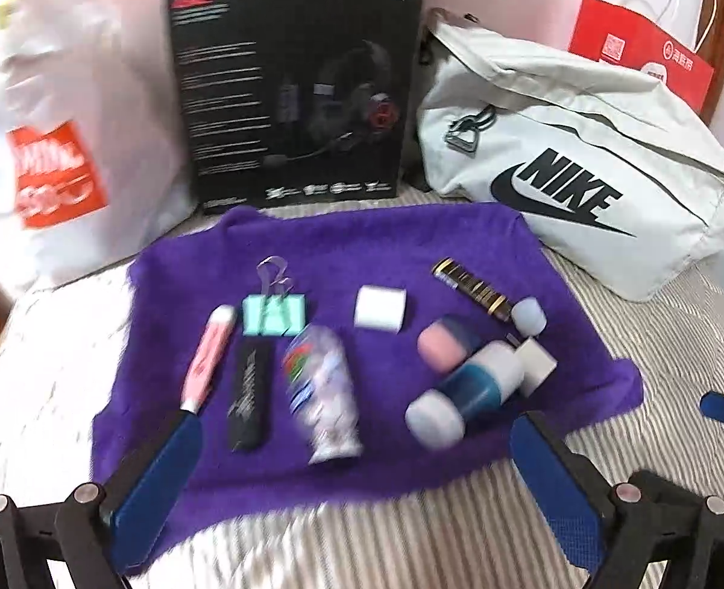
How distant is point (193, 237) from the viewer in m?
0.279

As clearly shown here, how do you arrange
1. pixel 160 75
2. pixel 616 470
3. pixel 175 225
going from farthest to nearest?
pixel 175 225, pixel 160 75, pixel 616 470

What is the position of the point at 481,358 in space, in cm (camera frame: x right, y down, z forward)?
(7.6, 4.0, 22.4)

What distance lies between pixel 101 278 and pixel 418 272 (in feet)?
0.988

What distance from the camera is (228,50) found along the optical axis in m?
0.236

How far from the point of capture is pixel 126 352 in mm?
209

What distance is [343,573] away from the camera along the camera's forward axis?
0.166 meters

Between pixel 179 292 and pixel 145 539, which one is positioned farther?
pixel 179 292

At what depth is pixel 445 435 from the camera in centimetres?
19.2

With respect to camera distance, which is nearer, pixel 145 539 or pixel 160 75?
pixel 145 539

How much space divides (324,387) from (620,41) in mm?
464

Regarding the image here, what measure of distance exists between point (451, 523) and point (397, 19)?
37.0 centimetres

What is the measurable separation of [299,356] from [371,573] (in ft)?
0.453

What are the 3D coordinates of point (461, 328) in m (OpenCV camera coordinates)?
(0.070, 0.024, 0.254)

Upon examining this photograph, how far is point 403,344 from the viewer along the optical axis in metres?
0.266

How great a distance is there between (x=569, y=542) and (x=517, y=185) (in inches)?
12.41

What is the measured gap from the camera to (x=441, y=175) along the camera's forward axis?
370 mm

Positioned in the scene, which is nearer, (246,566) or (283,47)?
(246,566)

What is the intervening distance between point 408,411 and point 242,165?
10.32 inches

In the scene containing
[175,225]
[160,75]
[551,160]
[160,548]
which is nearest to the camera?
[160,548]

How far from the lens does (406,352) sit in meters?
0.262

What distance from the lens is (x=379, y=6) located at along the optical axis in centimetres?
23.3

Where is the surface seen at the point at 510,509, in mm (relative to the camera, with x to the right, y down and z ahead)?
(95, 135, 192)
